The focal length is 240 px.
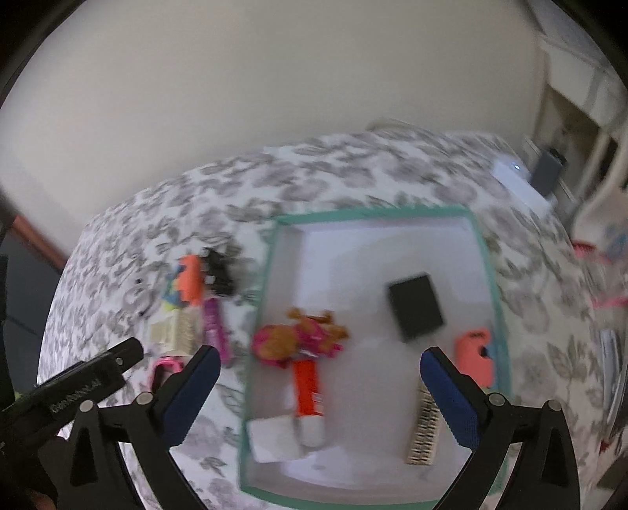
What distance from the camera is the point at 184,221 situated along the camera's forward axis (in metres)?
0.371

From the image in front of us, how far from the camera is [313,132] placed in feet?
1.388

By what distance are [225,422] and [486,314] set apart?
0.290 metres

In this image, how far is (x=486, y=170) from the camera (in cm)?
29.3

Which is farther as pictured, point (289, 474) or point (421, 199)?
point (421, 199)

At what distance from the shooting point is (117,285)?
1.127 ft

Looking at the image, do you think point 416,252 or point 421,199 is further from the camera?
point 421,199

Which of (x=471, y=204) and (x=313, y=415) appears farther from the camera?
(x=471, y=204)

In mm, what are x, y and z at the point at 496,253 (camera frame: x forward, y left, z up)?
(230, -211, 27)

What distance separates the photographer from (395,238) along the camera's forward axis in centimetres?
26.3

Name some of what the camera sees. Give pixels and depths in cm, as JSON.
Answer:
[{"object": "black charger", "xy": [415, 307], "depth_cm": 19.5}, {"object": "orange clip", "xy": [474, 355], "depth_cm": 16.8}, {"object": "white block", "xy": [273, 438], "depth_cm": 16.5}, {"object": "shallow teal-rimmed tray", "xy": [487, 275], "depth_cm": 19.8}, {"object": "gold patterned bar", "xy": [424, 428], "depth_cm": 15.4}, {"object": "red-and-white tube", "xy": [308, 392], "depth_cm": 18.2}]

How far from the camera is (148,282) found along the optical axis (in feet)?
1.059

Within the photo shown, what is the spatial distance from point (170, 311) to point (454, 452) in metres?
0.356

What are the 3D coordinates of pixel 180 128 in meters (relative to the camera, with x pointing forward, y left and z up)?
(0.396, 0.305, 0.327)

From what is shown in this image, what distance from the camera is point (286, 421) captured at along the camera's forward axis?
17.0cm

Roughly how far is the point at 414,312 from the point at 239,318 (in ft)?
0.603

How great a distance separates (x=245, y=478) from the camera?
6.14 inches

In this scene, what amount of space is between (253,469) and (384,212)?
0.997 ft
